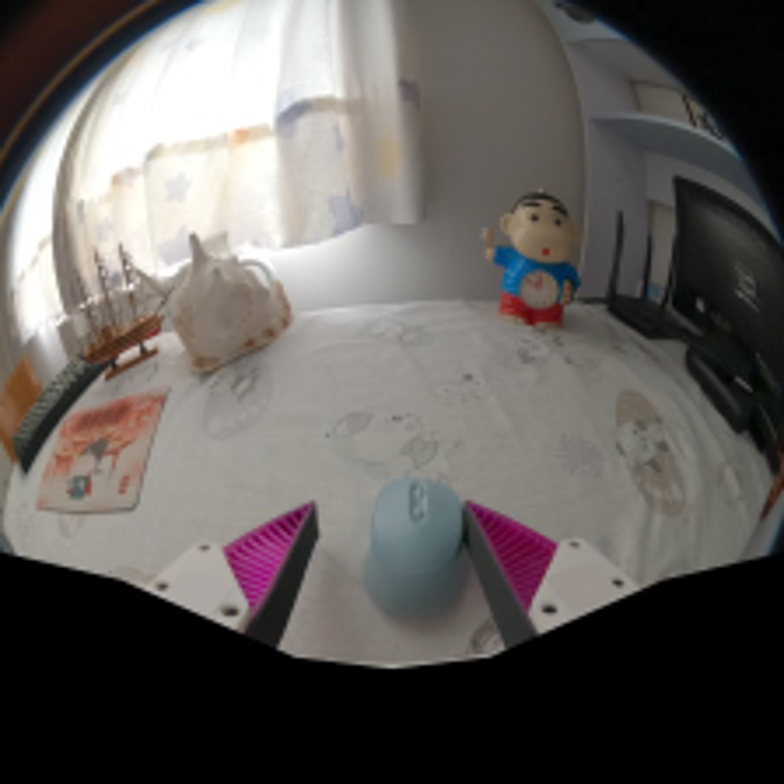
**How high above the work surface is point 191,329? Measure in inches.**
2.3

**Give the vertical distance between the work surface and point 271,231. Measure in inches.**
5.4

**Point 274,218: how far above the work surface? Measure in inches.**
6.4

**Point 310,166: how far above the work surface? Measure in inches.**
10.4

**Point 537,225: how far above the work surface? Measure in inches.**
6.5

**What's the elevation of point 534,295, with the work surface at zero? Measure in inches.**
2.1

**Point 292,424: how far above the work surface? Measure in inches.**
0.0

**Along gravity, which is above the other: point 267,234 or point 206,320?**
point 267,234

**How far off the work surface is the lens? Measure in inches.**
7.9

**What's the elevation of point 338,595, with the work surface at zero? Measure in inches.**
0.0

